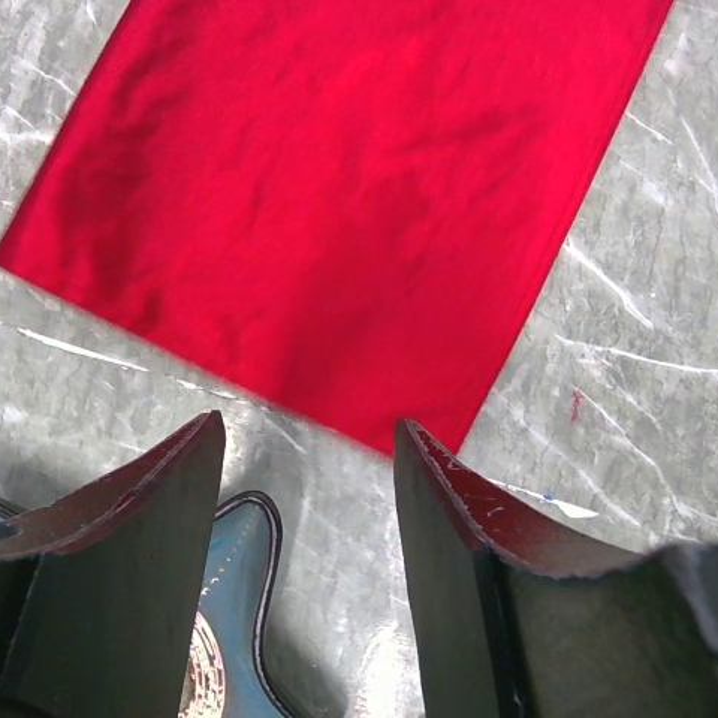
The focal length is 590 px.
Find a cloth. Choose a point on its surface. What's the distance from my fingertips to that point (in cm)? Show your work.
Where the fingertips would meet: at (306, 432), depth: about 14.9 cm
Cloth: at (317, 195), depth: about 28.0 cm
Forward = object depth - fingertip depth = 28.0 - 14.9 = 13.1 cm
Right of the fingertips: about 0.0 cm
Down from the fingertips: about -9.8 cm
Straight-line distance = sqrt(forward^2 + right^2 + down^2) = sqrt(13.1^2 + 0.0^2 + (-9.8)^2) = 16.4 cm
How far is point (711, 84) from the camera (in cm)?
29.7
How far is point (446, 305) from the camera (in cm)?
28.0
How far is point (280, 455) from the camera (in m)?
0.276
